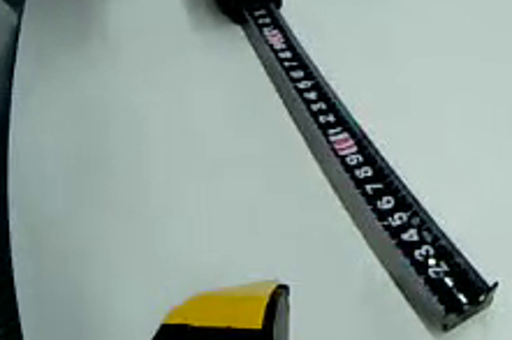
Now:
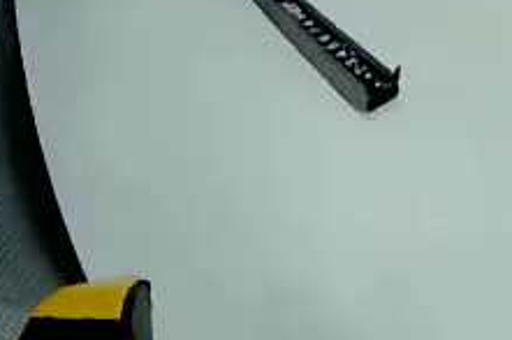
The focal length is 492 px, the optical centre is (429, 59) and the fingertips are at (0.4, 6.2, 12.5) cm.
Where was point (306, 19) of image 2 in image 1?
[327, 114]
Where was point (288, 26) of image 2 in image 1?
[307, 123]
